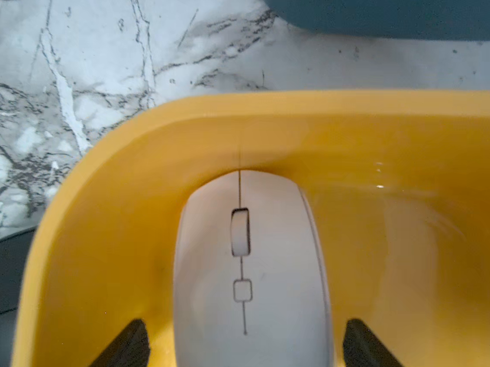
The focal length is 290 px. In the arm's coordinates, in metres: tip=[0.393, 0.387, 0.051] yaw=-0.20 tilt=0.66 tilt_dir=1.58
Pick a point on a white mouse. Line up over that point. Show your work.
White mouse: pixel (251, 307)
Where the gripper would land: (250, 342)
Offset right in the picture ~ 0.000 m
Offset up in the picture ~ 0.010 m
Picture right, in the arm's axes = (cos(yaw), sin(yaw)) = (cos(-0.20), sin(-0.20)) = (0.980, -0.199)
Picture up, in the arm's axes = (-sin(yaw), cos(yaw)) = (0.199, 0.980)
Move = offset right * picture right + offset up * picture up = 0.000 * (0.980, -0.199) + 0.010 * (0.199, 0.980) = (0.002, 0.010) m
New position = tip + move = (0.393, 0.387) + (0.002, 0.010) = (0.395, 0.397) m
Length of the move = sqrt(0.002**2 + 0.010**2) = 0.010 m
Lined up before the move (within 0.02 m)? 0.010 < 0.02, so yes
